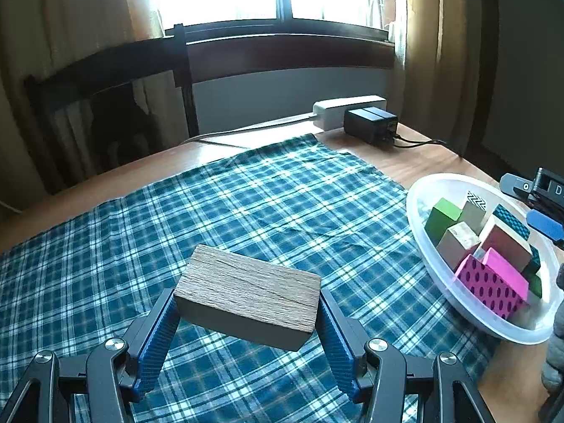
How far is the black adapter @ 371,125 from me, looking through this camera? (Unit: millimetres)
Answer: 351 millimetres
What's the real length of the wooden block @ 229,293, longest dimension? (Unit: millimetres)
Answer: 58 millimetres
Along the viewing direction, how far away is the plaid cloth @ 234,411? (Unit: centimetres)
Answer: 12.8 centimetres
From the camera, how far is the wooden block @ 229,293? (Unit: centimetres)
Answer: 10.3 centimetres
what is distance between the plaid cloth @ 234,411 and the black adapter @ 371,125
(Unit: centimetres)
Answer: 40.7 centimetres
